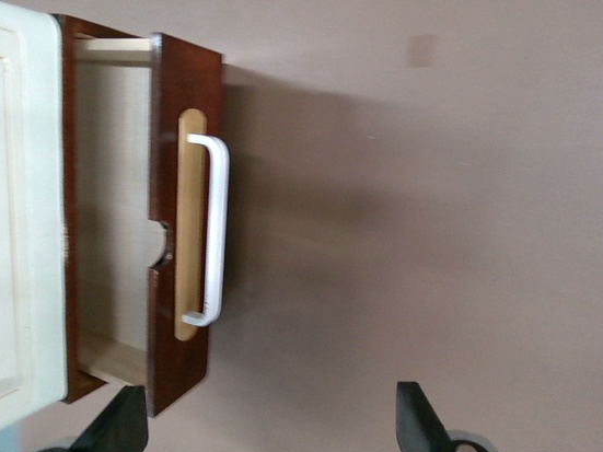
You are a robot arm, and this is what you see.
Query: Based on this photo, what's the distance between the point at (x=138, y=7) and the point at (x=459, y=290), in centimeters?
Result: 51.4 centimeters.
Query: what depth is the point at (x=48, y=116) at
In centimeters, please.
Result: 33.4 centimeters.
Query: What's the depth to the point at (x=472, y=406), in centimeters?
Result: 42.9 centimeters.
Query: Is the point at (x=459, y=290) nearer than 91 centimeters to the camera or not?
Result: Yes.
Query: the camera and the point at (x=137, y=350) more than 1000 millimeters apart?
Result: No.
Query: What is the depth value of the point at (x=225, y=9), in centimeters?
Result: 48.4 centimeters.
